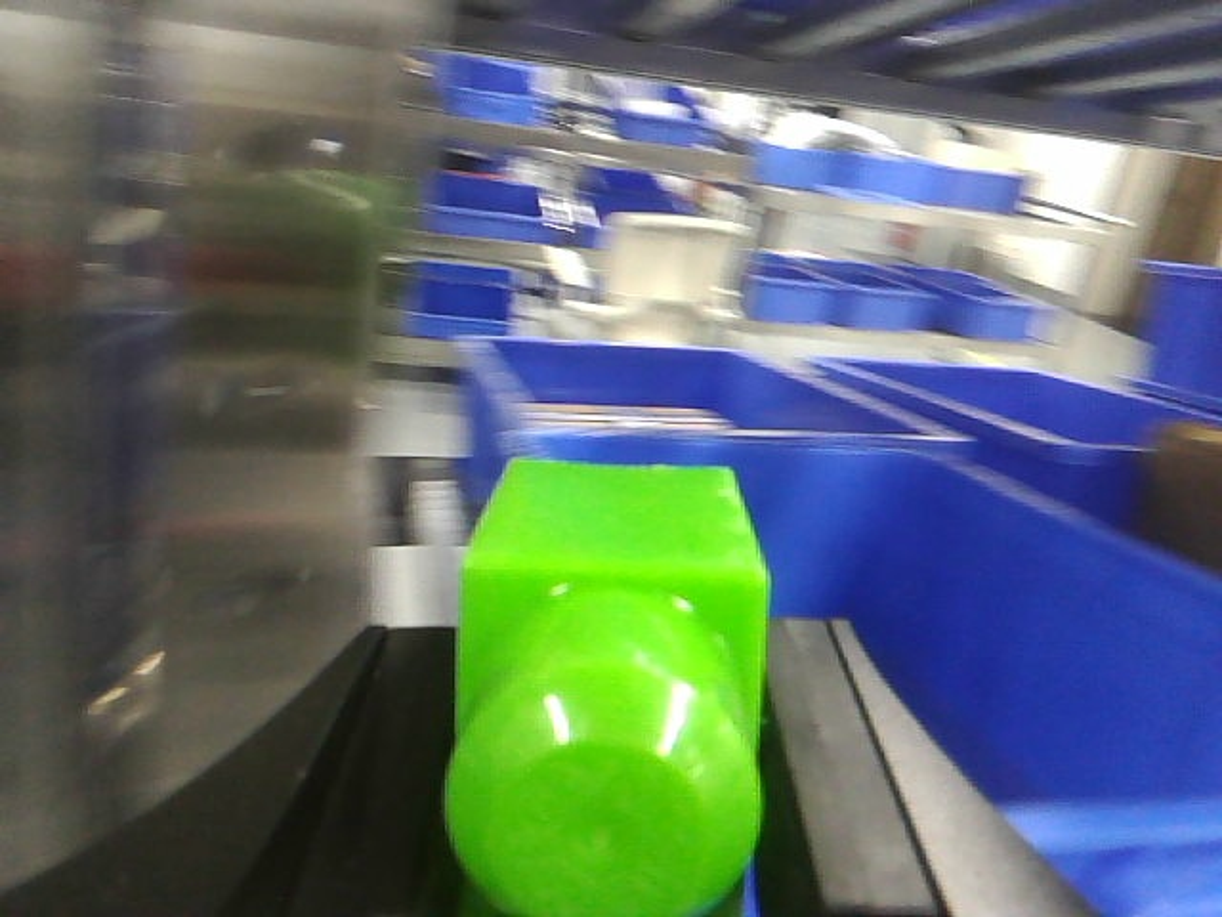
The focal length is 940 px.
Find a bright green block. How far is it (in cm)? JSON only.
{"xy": [606, 669], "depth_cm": 8.7}
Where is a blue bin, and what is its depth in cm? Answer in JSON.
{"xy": [957, 572], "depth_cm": 69.5}
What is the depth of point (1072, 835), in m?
0.272
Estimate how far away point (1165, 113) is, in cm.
124.6
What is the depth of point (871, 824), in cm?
8.7
